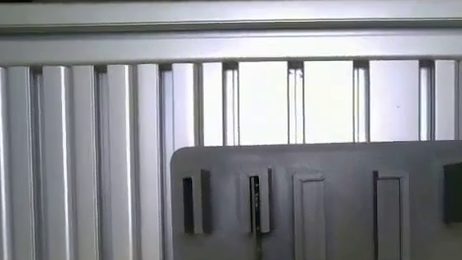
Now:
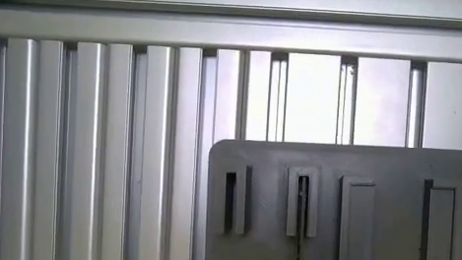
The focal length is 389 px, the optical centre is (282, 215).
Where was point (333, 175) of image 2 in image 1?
[285, 173]
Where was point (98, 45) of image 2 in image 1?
[61, 68]
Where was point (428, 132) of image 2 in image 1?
[374, 126]
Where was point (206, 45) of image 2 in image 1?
[160, 61]
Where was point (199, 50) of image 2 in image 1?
[155, 66]
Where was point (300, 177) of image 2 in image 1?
[250, 178]
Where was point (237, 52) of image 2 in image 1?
[191, 65]
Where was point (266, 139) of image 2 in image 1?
[223, 143]
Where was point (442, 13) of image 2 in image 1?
[379, 14]
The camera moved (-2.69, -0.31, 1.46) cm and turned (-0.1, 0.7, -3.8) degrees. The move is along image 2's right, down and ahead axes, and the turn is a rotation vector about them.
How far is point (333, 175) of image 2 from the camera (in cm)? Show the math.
Same point in image 1: (285, 173)
Lens distortion: small
Corrected for the turn = (285, 173) rotated by (0.1, -0.7, 3.8) degrees = (283, 172)
Parallax in x = 283 - 333 = -50 px
Pixels from centre = 283 - 282 = 1 px
Depth = (focal length * move right - pixels from centre * move ahead) / parallax = (389 * (-2.69) - 1 * 1.46) / (-50) = (-1046.41 - 1.46) / (-50) = -1047.87 / (-50) = 21.0 cm
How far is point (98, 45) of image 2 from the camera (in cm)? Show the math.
Same point in image 1: (61, 68)
Lens distortion: small
Corrected for the turn = (61, 68) rotated by (0.1, -0.7, 3.8) degrees = (65, 52)
Parallax in x = 65 - 98 = -33 px
Pixels from centre = 65 - 282 = -217 px
Depth = (focal length * move right - pixels from centre * move ahead) / parallax = (389 * (-2.69) - (-217) * 1.46) / (-33) = (-1046.41 - (-316.82)) / (-33) = -729.59 / (-33) = 22.1 cm
